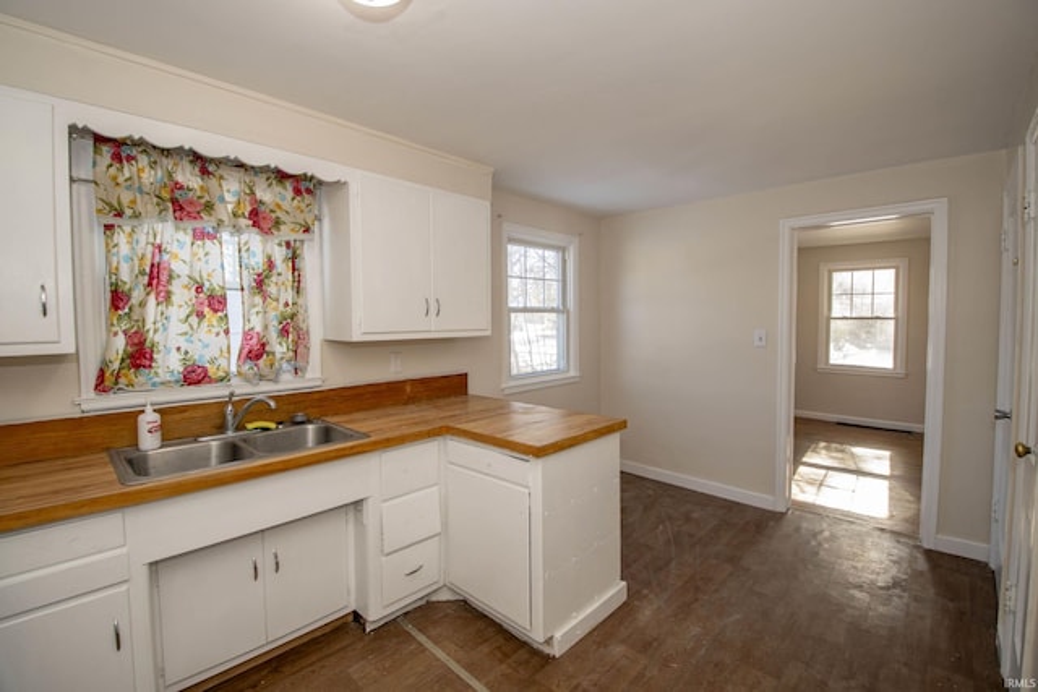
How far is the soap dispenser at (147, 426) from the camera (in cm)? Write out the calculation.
Edges: (148, 401), (149, 451)
Real size: about 19.3 cm
Size in pixels = sqrt((149 - 148)^2 + (451 - 401)^2) = 50 px
Focal length: about 470 px
Depth = focal length * real size / size in pixels = 470 * 19.3 / 50 = 181.4 cm
